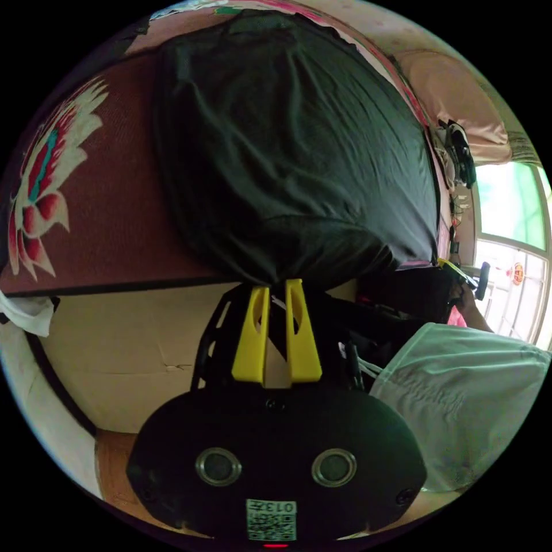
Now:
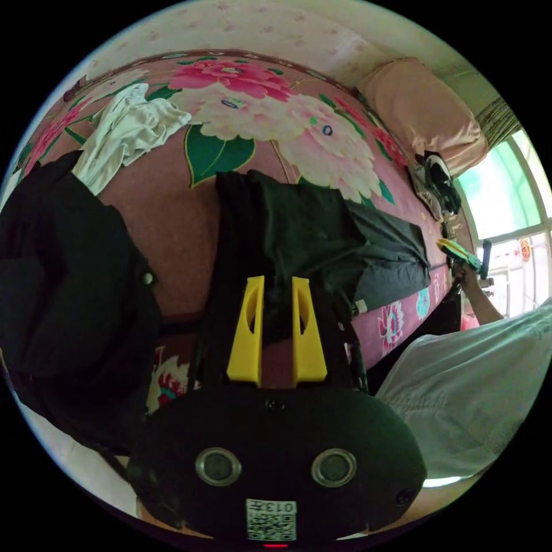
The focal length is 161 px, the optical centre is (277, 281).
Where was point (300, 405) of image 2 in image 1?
on the gripper
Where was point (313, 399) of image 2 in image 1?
on the gripper
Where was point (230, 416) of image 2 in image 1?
on the gripper
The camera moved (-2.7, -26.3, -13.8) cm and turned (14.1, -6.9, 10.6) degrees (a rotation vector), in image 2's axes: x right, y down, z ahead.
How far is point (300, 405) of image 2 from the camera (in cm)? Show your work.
In image 1: it moves with the camera, so can't triangulate
Depth by eye ~ 4.6 cm
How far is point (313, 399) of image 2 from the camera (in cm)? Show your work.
In image 1: it moves with the camera, so can't triangulate
Depth by eye ~ 4.7 cm
